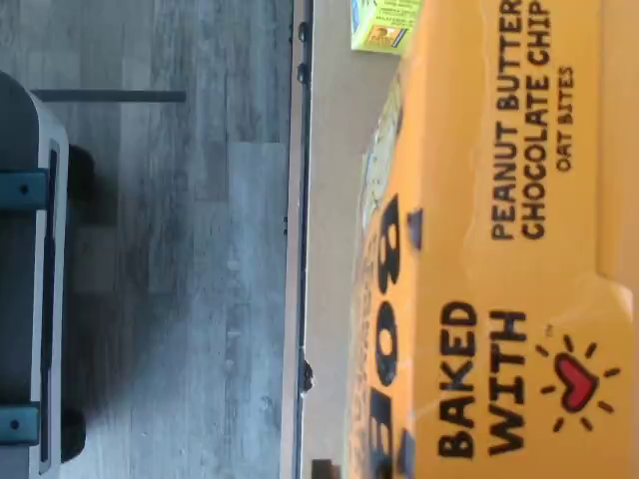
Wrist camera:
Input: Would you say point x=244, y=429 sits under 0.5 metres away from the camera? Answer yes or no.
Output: no
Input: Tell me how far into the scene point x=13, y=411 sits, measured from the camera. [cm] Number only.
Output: 59.7
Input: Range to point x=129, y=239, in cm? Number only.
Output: 97.2
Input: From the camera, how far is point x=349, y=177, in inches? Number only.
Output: 10.5
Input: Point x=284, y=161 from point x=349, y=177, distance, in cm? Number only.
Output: 74.8
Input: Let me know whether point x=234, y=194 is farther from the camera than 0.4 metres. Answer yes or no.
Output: yes
